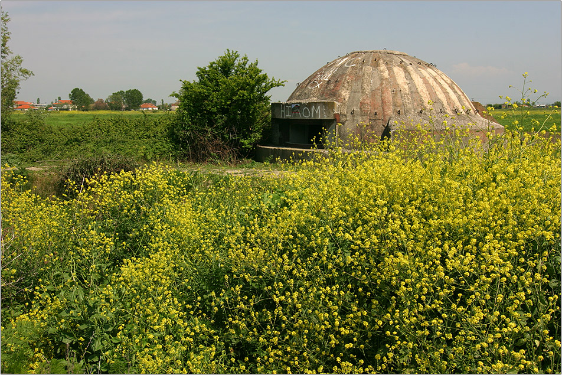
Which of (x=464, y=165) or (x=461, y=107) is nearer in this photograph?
(x=464, y=165)

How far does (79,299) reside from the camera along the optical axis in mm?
4098

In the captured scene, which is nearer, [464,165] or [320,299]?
[320,299]

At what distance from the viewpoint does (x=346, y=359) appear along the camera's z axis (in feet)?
12.2

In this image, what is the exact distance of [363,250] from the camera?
380 centimetres

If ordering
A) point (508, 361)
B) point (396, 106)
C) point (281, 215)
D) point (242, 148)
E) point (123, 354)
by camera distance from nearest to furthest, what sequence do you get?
point (508, 361) < point (123, 354) < point (281, 215) < point (396, 106) < point (242, 148)

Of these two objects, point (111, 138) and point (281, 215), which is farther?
point (111, 138)

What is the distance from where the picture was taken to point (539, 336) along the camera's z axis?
305 centimetres

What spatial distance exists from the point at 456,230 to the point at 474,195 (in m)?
0.68

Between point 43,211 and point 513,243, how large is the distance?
20.0ft

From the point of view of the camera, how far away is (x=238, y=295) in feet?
13.6

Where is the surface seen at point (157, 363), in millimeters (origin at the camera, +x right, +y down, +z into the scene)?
(-1007, 1432, 3428)

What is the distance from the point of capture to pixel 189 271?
4562mm

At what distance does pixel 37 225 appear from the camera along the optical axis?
5836 millimetres

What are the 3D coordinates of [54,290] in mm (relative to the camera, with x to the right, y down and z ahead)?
(-2709, 1236, 5039)

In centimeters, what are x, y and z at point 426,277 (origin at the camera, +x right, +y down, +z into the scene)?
(109, 67, 316)

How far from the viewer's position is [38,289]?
4844 millimetres

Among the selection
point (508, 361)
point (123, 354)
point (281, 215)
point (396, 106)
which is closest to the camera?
point (508, 361)

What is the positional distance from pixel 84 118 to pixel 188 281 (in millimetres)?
43923

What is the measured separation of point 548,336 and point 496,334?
0.52 m

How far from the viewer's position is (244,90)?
51.1ft

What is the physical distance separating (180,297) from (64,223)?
260cm

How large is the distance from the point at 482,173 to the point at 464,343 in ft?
5.89
